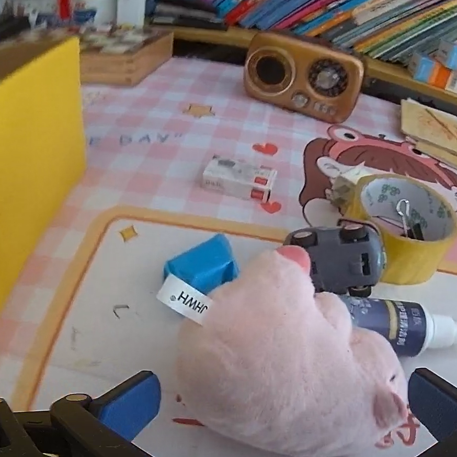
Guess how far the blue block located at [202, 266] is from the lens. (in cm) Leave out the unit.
21.6
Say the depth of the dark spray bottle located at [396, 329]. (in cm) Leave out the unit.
20.8
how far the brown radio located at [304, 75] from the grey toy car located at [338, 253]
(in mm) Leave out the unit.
275
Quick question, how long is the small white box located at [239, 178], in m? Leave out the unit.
0.057
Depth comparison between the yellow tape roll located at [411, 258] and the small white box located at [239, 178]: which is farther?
small white box
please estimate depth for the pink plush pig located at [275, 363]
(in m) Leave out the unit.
0.135
